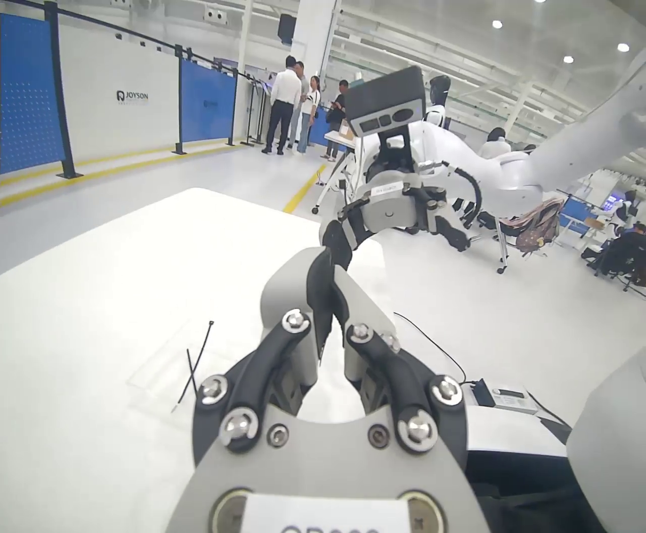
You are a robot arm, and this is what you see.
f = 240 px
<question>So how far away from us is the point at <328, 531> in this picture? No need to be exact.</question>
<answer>42 millimeters.</answer>
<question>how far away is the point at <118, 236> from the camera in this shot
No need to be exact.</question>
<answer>436 millimeters from the camera.</answer>
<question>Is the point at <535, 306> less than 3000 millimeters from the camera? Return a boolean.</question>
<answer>true</answer>
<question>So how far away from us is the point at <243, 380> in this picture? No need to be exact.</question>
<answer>The depth is 71 millimeters.</answer>
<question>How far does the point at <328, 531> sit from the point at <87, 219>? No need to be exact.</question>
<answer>It comes to 2085 millimeters.</answer>
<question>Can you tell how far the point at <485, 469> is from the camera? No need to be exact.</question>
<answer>About 540 millimeters.</answer>
